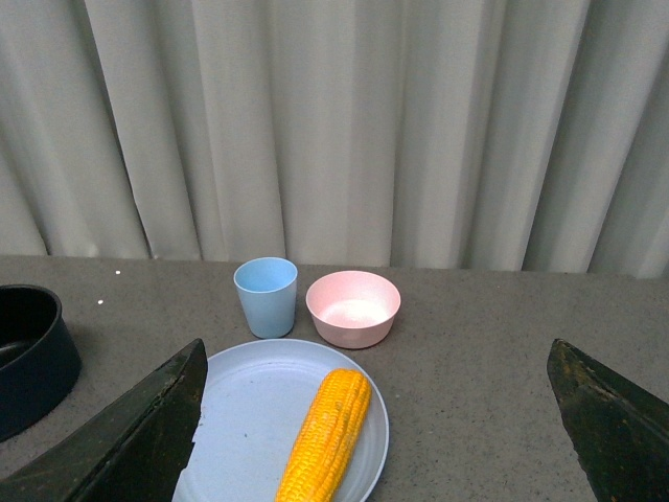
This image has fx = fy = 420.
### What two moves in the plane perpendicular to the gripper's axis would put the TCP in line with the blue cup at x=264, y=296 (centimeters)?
Left: 9.1 centimeters; down: 21.3 centimeters

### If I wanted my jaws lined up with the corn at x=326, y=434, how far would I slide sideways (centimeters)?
Left: 1.6 centimeters

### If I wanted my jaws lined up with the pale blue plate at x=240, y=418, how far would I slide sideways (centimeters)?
Left: 10.5 centimeters

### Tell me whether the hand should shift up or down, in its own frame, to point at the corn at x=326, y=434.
Down

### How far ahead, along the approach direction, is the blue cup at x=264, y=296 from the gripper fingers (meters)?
0.319 meters

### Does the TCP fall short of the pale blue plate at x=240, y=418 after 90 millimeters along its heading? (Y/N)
Y

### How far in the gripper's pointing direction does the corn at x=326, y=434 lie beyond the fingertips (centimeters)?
15.4 centimeters

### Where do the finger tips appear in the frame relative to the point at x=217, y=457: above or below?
Above

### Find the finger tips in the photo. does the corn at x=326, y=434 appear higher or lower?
Lower

